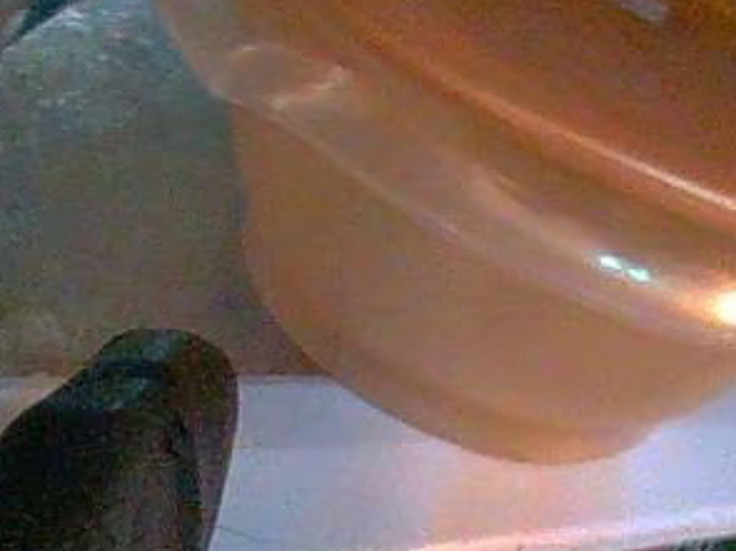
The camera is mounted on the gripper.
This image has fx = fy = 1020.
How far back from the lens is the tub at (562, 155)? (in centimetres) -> 11 centimetres.
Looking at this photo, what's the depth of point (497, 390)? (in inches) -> 6 inches.
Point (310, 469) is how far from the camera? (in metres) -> 0.14 metres.
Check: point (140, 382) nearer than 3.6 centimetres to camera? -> No.
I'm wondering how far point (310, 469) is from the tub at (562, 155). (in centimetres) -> 6 centimetres.
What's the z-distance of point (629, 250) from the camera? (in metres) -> 0.12 metres.
